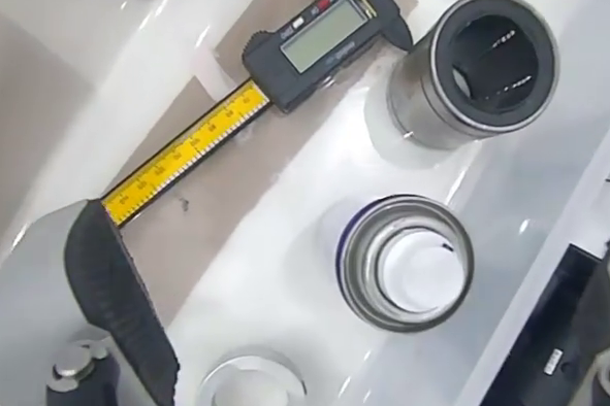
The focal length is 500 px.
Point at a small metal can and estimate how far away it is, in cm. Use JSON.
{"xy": [483, 71], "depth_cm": 20.7}
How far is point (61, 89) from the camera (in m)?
0.199
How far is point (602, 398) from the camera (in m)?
0.084
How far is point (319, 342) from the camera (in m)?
0.243
